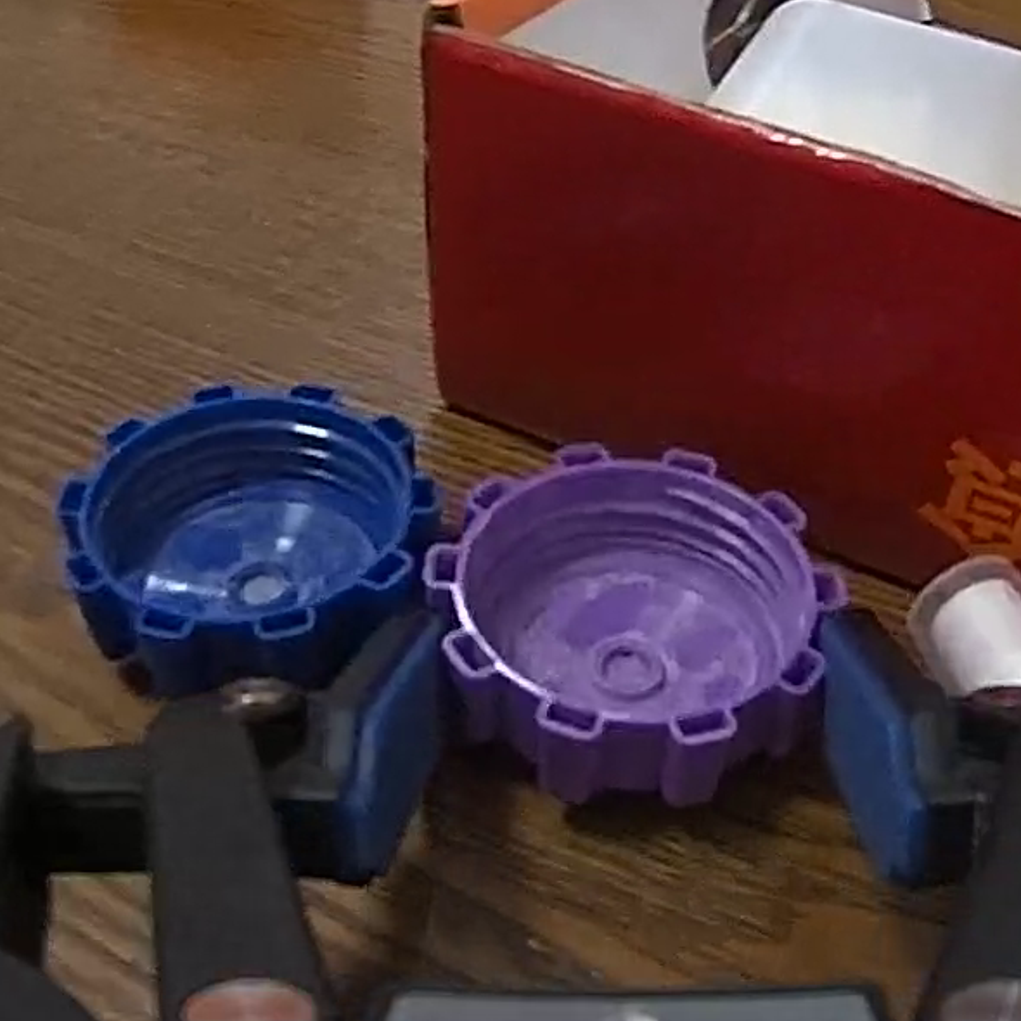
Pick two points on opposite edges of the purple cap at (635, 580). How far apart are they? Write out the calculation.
Real span ~ 4.1 cm
Opposite edges: (632, 792), (637, 458)
Span in pixels = sqrt((637 - 632)**2 + (792 - 458)**2) = 334 px
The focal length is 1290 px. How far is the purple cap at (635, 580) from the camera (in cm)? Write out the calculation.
Depth = focal length * real span / span in pixels = 1290 * 4.1 / 334 = 15.8 cm
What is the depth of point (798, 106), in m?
0.21
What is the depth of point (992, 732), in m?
0.10
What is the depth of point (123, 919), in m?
0.14
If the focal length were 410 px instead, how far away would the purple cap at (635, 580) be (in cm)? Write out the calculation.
Depth = focal length * real span / span in pixels = 410 * 4.1 / 334 = 5.0 cm
